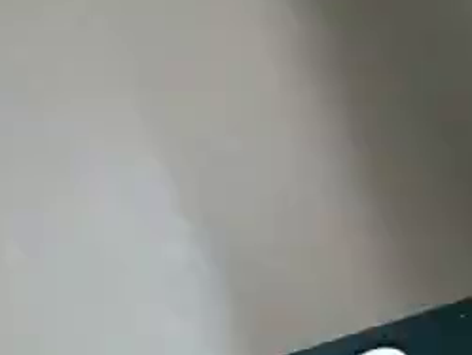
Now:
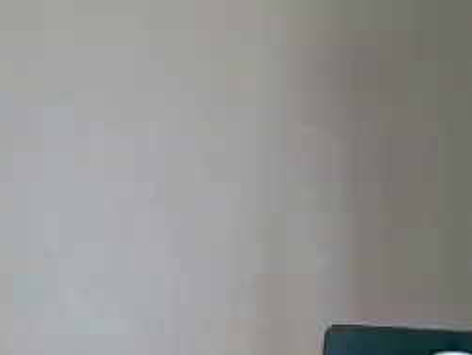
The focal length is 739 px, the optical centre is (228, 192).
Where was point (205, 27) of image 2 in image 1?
[19, 149]
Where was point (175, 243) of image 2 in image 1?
[78, 347]
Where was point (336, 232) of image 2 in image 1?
[216, 283]
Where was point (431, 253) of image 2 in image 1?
[311, 269]
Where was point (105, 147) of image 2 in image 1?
out of view
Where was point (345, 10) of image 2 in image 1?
[136, 84]
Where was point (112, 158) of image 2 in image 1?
out of view
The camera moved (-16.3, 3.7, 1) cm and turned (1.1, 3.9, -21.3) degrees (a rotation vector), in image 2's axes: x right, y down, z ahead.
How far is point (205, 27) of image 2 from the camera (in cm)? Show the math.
Match in image 1: (19, 149)
Lens distortion: small
With the camera's turn undone = (19, 149) rotated by (-1.1, -3.9, 21.3) degrees = (-7, 78)
Disparity in x = -7 − 205 = -212 px
Pixels from centre = -7 − 228 = -235 px
Depth = (focal length × move right − pixels from centre × move ahead) / disparity = (739 × (-16.3) − (-235) × 1) / (-212) = (-12045.7 − (-235)) / (-212) = -11810.7 / (-212) = 55.7 cm
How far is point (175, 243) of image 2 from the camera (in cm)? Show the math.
Match in image 1: (78, 347)
Lens distortion: small
With the camera's turn undone = (78, 347) rotated by (-1.1, -3.9, 21.3) degrees = (-25, 289)
Disparity in x = -25 − 175 = -200 px
Pixels from centre = -25 − 228 = -253 px
Depth = (focal length × move right − pixels from centre × move ahead) / disparity = (739 × (-16.3) − (-253) × 1) / (-200) = (-12045.7 − (-253)) / (-200) = -11792.7 / (-200) = 59.0 cm
